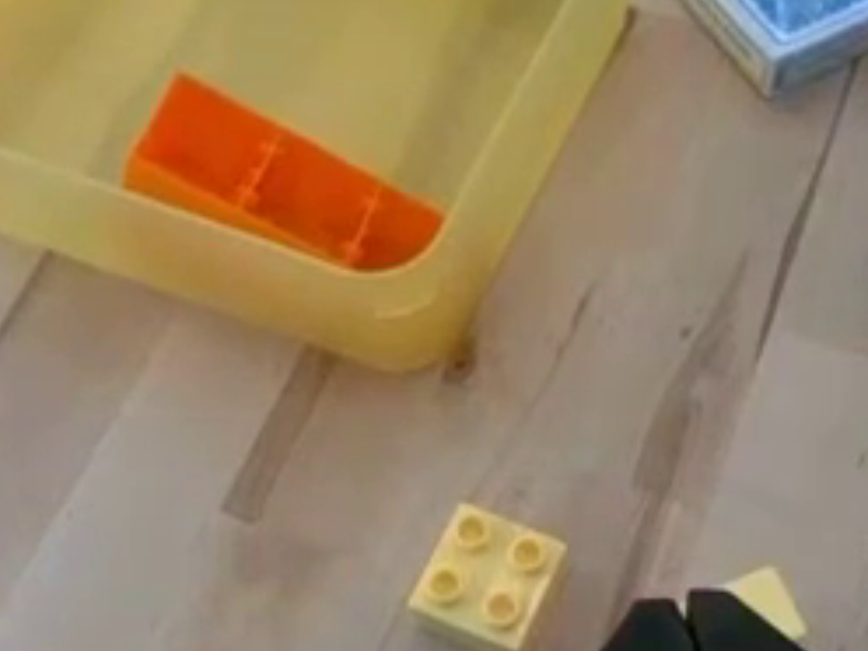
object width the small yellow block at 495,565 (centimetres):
3.2
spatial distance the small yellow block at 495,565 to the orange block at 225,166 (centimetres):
13.3
